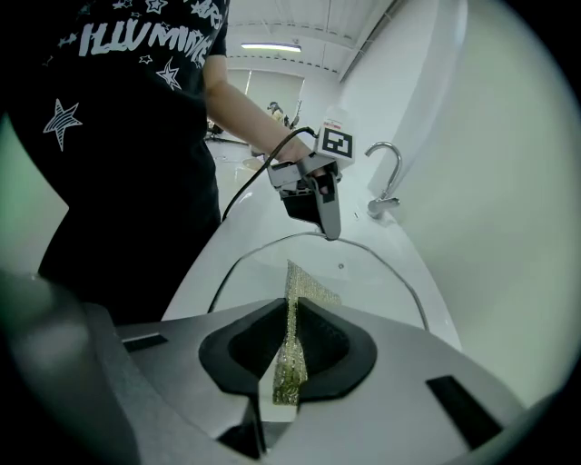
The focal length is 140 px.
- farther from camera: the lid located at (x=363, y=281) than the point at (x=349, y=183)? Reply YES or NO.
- NO.
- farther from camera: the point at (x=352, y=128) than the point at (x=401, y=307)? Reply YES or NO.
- YES.
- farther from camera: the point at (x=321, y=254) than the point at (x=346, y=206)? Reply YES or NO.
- NO.
